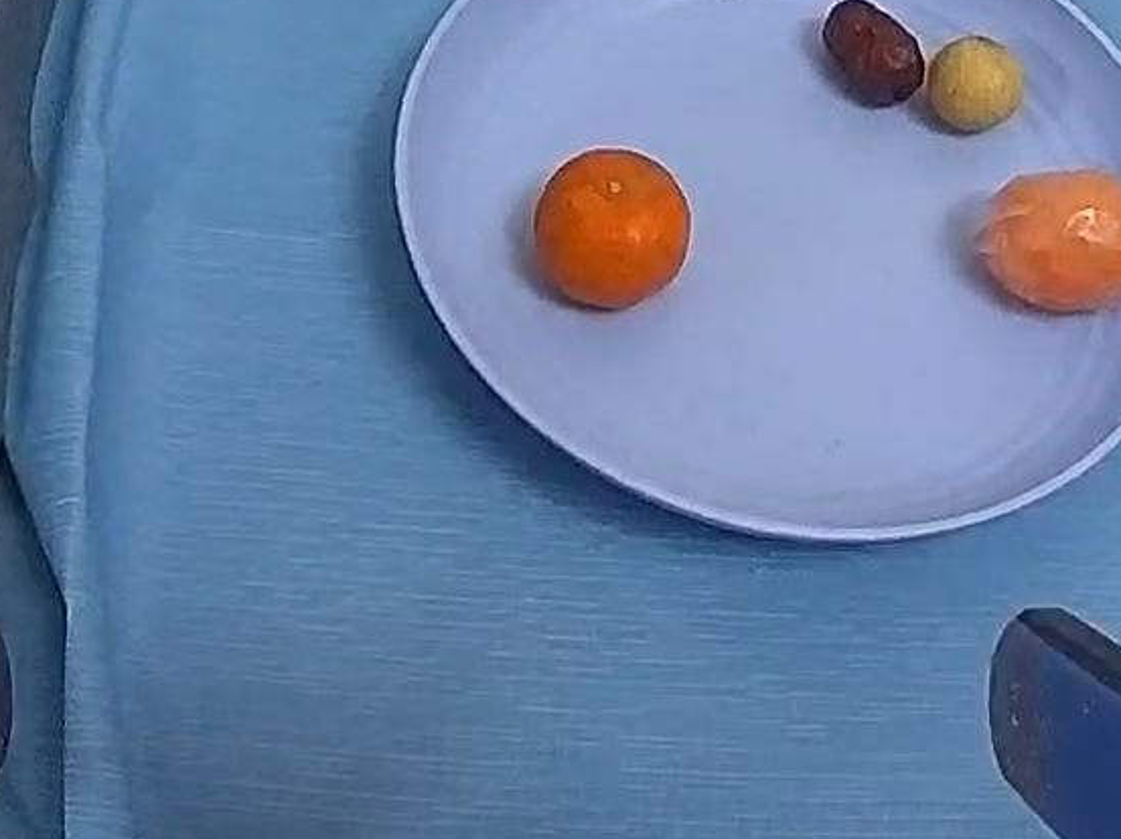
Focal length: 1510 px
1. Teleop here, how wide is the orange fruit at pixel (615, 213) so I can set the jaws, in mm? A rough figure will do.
36
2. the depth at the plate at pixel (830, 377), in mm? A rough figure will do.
344
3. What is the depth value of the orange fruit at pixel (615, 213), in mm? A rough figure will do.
340
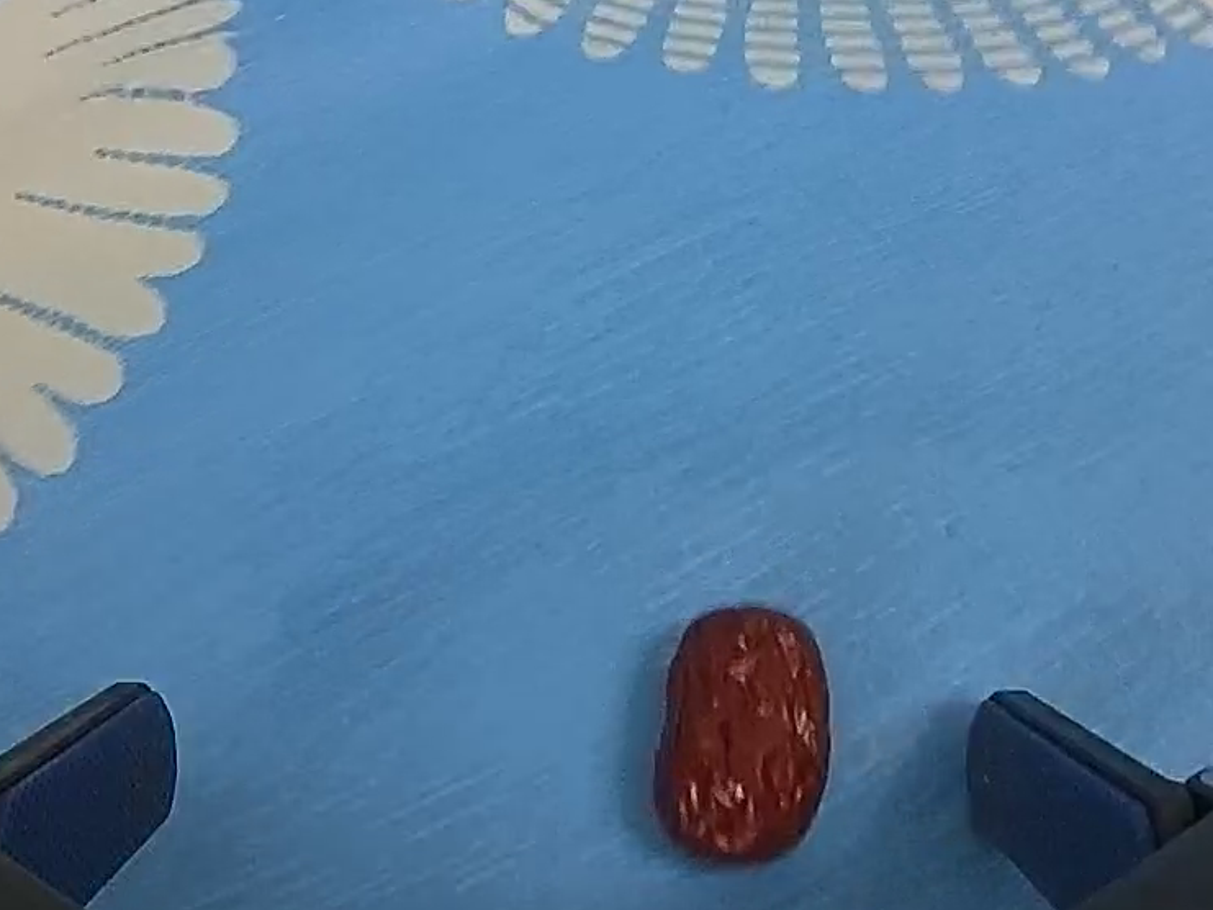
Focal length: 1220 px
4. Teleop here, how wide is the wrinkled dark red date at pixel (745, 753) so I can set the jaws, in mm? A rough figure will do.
20
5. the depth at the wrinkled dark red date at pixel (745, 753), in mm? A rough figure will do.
137
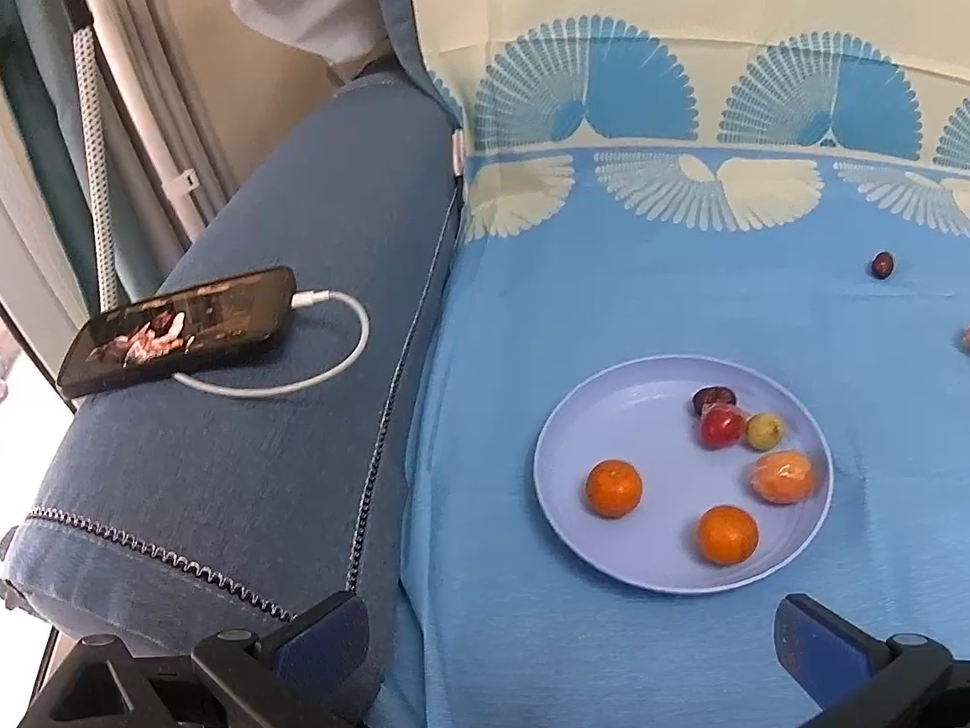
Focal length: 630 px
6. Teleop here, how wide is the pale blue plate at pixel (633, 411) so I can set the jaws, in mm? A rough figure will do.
196
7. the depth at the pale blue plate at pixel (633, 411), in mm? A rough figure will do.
455
